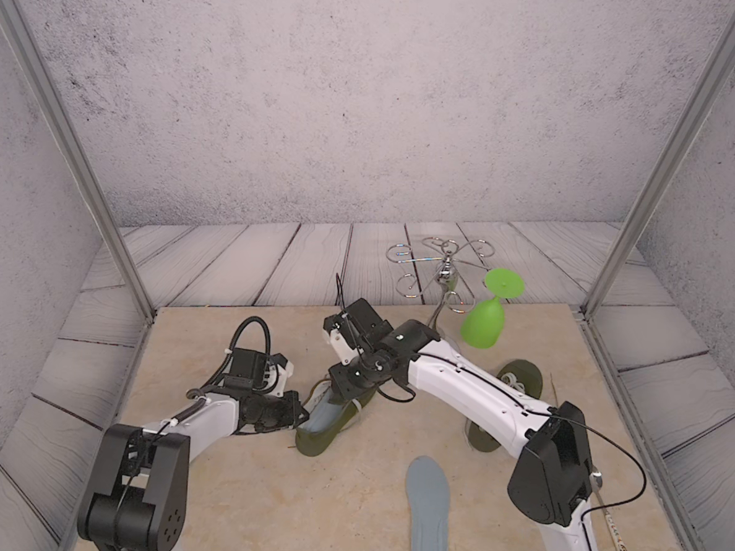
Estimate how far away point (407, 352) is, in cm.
62.4
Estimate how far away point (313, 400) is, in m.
0.972
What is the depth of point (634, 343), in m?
1.103
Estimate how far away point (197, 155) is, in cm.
95.6
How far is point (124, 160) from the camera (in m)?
0.960
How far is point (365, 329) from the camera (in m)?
0.692
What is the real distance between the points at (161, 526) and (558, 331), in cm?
106.4
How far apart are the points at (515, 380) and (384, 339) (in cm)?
46.6
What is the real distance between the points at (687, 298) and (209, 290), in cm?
108.2
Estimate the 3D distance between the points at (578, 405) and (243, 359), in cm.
74.2
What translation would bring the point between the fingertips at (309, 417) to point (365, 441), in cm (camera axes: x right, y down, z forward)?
11.5, 5.8, 3.6
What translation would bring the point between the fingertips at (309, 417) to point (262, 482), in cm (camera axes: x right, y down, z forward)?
-9.2, 12.7, -2.1
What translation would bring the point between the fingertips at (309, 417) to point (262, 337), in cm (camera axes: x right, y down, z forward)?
-8.3, -16.1, -8.2
